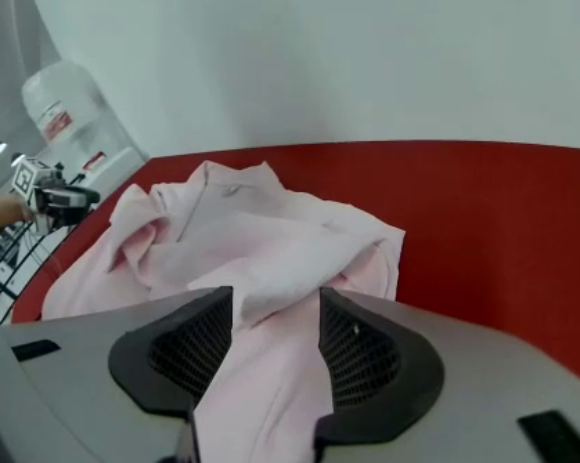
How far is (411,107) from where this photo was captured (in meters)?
0.236

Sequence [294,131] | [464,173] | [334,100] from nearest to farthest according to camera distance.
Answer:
1. [464,173]
2. [334,100]
3. [294,131]

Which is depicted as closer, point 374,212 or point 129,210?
point 374,212

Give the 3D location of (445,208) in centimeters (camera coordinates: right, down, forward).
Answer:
(16.2, -1.8, 19.3)

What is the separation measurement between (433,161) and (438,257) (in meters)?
0.139

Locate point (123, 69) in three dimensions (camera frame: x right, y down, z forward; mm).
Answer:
(-483, -449, 377)

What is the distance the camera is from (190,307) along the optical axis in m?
0.087

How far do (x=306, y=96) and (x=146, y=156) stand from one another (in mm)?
768

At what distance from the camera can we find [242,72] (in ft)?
0.955

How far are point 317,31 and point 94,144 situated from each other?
875 millimetres

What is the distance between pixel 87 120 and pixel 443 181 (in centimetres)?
103.6

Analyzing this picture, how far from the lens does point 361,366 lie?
0.082 metres

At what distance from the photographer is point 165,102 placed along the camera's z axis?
1.405 feet

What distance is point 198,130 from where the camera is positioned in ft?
1.522

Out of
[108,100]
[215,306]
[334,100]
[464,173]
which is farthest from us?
[108,100]

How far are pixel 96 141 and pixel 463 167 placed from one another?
1.051 meters

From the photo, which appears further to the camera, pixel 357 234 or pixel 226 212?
pixel 226 212

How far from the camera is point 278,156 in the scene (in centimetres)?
36.5

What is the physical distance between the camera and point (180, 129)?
1.604 feet

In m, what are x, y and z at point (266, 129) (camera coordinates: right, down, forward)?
(-0.045, -0.201, 0.376)

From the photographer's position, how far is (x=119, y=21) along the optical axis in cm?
24.3

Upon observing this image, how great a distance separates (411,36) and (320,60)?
5.01 inches

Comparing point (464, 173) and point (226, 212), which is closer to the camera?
point (464, 173)
